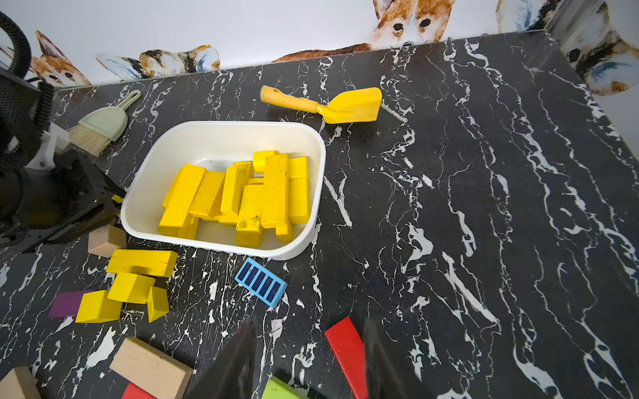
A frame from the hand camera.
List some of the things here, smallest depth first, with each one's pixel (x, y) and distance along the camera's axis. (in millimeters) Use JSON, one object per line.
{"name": "red block", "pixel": [347, 347], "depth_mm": 219}
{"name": "natural wooden block", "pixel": [156, 372], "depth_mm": 237}
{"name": "blue block", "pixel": [262, 283], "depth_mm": 259}
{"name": "yellow block", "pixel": [96, 307], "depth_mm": 263}
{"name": "yellow block", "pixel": [129, 288], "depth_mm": 266}
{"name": "yellow block", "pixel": [157, 303], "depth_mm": 267}
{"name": "yellow block", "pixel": [249, 231], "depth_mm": 272}
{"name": "yellow block", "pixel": [300, 205], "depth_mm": 279}
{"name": "yellow block", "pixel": [206, 204], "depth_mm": 280}
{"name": "yellow block", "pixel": [176, 215], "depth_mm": 280}
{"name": "purple block", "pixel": [64, 304], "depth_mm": 287}
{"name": "yellow block", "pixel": [159, 263], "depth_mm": 290}
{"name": "yellow block", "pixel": [259, 159], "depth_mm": 316}
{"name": "yellow toy shovel", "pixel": [363, 105], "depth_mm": 343}
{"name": "white plastic bin", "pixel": [214, 146], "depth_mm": 346}

